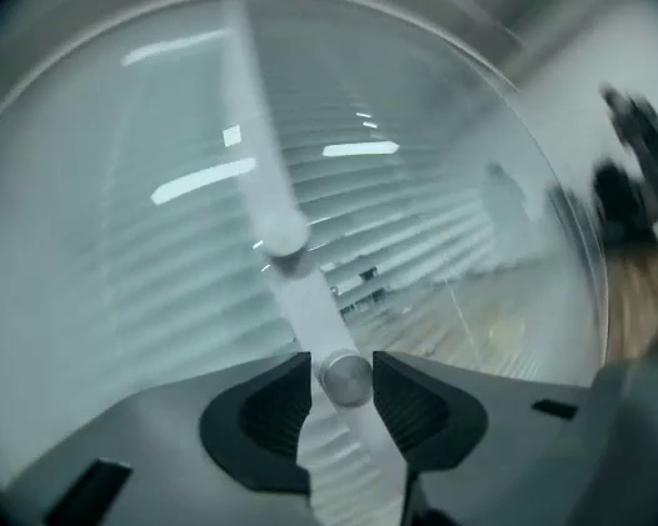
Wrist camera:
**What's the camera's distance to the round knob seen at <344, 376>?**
About 0.098 metres

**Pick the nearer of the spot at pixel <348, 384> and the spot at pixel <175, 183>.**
The spot at pixel <348, 384>

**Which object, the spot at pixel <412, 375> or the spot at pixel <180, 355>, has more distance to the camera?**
The spot at pixel <180, 355>

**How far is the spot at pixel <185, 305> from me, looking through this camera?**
About 0.121 metres

